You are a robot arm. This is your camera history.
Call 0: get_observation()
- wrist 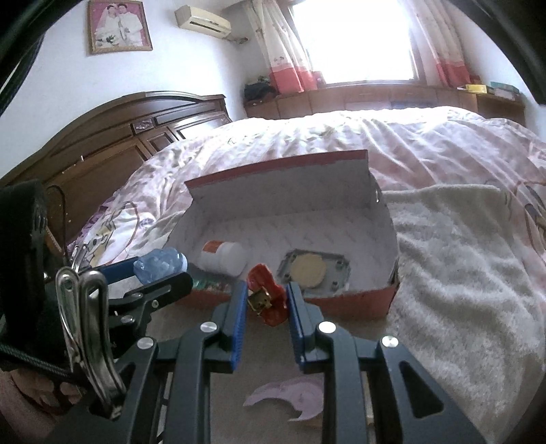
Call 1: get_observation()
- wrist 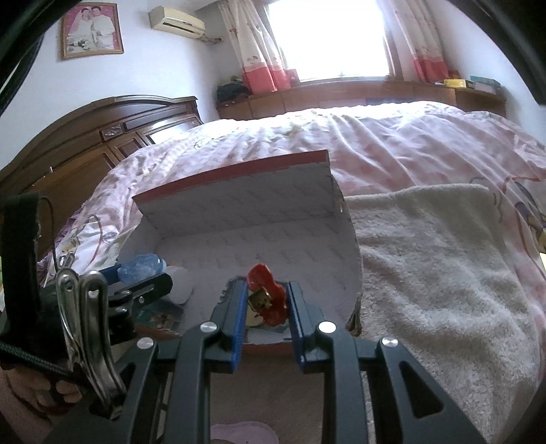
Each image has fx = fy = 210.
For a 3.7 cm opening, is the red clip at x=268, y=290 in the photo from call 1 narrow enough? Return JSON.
{"estimate": true}

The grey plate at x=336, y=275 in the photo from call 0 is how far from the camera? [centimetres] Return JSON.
{"estimate_cm": 17.8}

